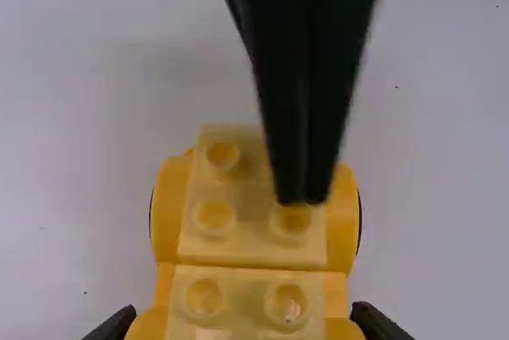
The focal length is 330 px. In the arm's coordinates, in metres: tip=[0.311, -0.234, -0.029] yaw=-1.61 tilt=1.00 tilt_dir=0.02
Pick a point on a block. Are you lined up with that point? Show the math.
Block: pixel (235, 226)
Spot straight below the gripper: (245, 322)
Gap right in the picture ≈ 0.000 m
Gap up in the picture ≈ 0.015 m
Picture right, in the arm's axes = (cos(yaw), sin(yaw)) = (cos(-1.61), sin(-1.61)) = (-0.039, -0.999)
Picture up, in the arm's axes = (-sin(yaw), cos(yaw)) = (0.999, -0.039)
Move = gap right * picture right + gap up * picture up = 0.000 * (-0.039, -0.999) + 0.015 * (0.999, -0.039) = (0.015, -0.001) m
Goal = tip + move = (0.311, -0.234) + (0.015, -0.001) = (0.326, -0.235) m
Length of the move = sqrt(0.015^2 + (-0.001)^2) = 0.015 m
Lined up (within 0.02 m)? 0.015 < 0.02, so yes
